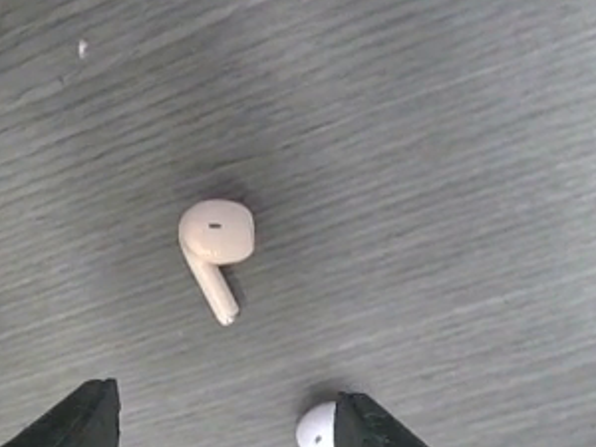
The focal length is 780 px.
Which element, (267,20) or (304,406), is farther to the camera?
(304,406)

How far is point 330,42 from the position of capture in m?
0.18

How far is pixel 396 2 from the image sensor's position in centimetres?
17.7

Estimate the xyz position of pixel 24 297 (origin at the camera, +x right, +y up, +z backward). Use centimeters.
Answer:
(-7.1, -1.9, -19.7)

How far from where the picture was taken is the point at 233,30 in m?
0.18

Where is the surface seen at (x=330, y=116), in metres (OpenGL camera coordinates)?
(0.007, 0.024, -0.183)

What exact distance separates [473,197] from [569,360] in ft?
0.16

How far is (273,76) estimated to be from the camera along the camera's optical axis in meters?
0.18

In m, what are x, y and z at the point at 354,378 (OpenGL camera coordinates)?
(0.014, -0.040, -0.197)

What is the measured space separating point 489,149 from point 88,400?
0.11 m

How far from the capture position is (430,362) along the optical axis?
19.6cm

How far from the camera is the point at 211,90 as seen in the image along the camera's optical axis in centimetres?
18.3

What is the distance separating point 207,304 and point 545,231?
8.3cm

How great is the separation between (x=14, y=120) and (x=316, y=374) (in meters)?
0.10

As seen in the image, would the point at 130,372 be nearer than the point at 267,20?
No

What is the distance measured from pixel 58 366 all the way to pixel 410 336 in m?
0.09

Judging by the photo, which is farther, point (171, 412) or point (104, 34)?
point (171, 412)

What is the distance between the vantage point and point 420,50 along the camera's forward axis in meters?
0.18

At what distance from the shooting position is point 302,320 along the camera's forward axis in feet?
0.64

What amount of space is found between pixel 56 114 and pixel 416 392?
0.11 meters

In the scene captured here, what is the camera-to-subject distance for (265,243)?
19.1 centimetres
